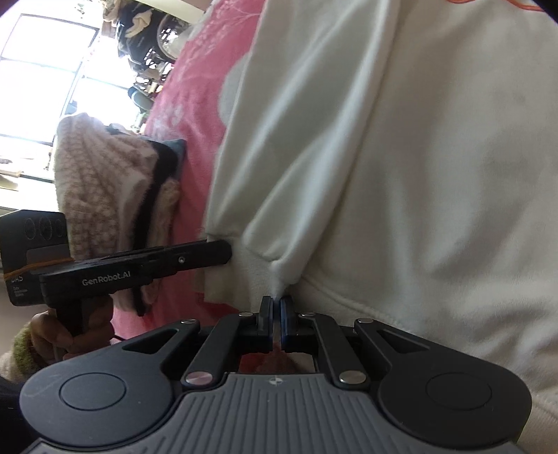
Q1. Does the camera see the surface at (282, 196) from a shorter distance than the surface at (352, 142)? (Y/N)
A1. N.

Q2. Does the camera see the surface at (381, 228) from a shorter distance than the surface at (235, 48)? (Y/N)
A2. Y.

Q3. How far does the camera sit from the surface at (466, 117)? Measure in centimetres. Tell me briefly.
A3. Relative to the camera, the surface at (466, 117) sits at a depth of 9.2 centimetres.

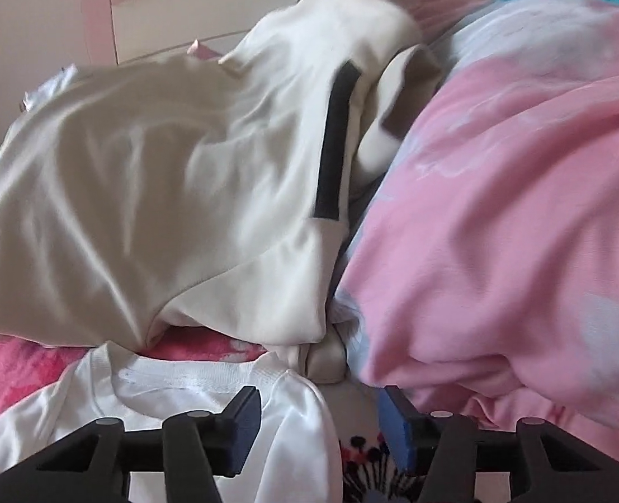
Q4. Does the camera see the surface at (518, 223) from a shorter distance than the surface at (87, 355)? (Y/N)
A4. Y.

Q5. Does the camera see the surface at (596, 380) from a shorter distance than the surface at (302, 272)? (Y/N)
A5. Y.

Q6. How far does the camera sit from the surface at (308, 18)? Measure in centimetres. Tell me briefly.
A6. Relative to the camera, the surface at (308, 18) sits at a depth of 39.1 centimetres.

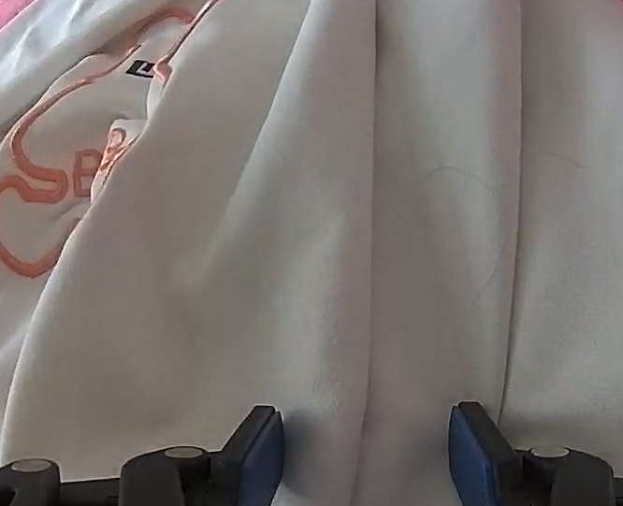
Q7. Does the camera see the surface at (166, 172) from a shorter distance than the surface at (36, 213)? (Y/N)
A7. Y.

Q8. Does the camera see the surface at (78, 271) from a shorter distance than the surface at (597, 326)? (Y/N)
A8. N.

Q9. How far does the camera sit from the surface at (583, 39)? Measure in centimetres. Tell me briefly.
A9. Relative to the camera, the surface at (583, 39) sits at a depth of 16.5 centimetres.

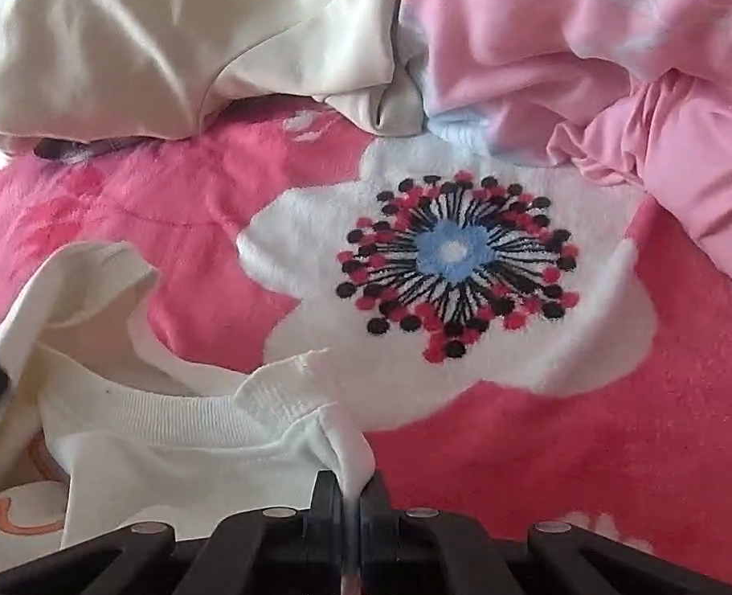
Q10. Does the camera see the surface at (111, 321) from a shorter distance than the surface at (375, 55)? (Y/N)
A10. Y.

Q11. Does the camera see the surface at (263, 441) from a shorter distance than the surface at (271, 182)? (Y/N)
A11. Y.

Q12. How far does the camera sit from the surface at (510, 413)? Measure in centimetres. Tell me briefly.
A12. Relative to the camera, the surface at (510, 413) sits at a depth of 22.2 centimetres.

